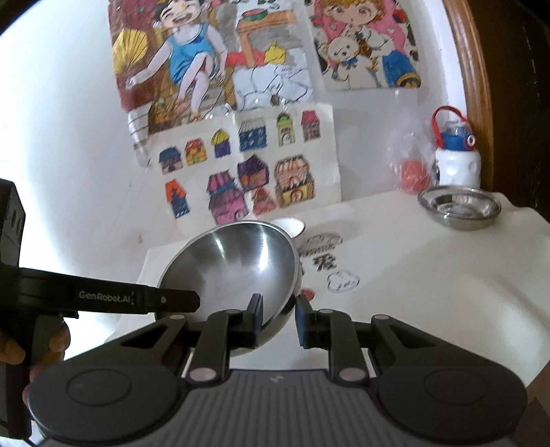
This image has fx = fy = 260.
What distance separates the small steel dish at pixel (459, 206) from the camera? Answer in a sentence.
The depth is 0.392 meters.
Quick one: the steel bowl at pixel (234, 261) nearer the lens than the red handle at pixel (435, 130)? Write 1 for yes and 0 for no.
1
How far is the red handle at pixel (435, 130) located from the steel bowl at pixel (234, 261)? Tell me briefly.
Just about 0.496 meters.
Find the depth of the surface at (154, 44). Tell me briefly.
Roughly 0.340 meters.
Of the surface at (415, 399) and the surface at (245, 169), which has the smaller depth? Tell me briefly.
Closer: the surface at (415, 399)
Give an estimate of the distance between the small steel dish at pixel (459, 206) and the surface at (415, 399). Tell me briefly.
Close to 0.480 meters.
